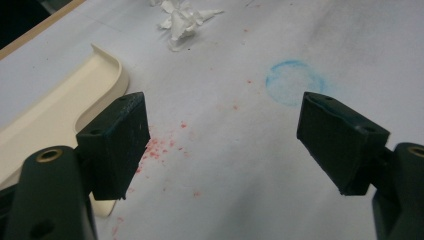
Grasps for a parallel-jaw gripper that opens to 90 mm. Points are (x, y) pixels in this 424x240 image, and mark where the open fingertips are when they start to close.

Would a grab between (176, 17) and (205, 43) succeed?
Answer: No

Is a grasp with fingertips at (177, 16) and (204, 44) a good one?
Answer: No

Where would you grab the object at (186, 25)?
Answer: [[163, 40], [207, 23]]

